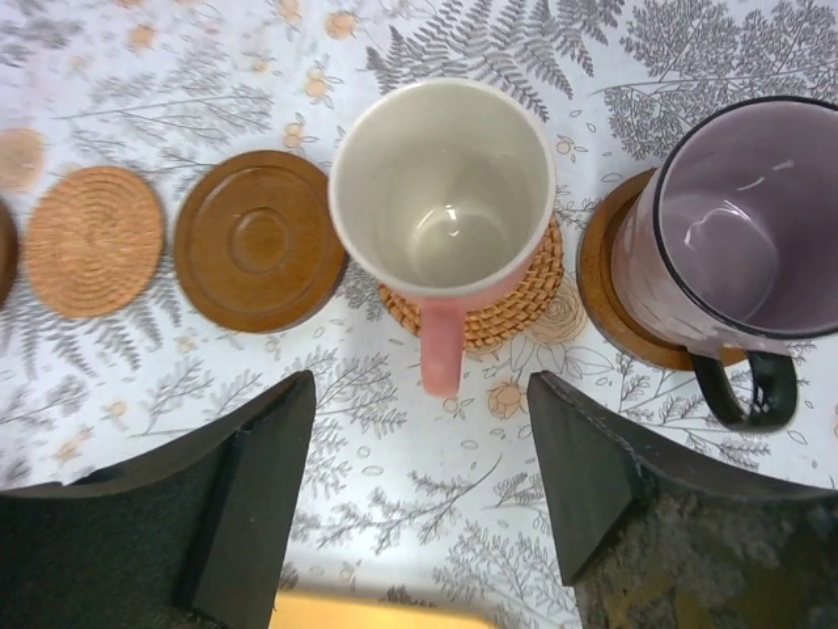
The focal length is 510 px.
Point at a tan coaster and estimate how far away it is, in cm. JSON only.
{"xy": [94, 235], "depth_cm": 31.9}
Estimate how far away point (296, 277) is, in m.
0.293
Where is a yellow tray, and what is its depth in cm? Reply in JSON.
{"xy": [297, 609], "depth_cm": 27.6}
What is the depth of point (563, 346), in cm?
27.7
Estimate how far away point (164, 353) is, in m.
0.309
